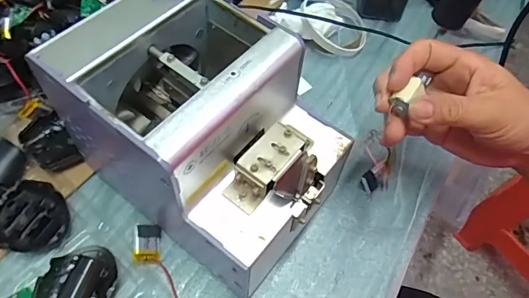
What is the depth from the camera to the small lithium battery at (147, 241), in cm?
33.8
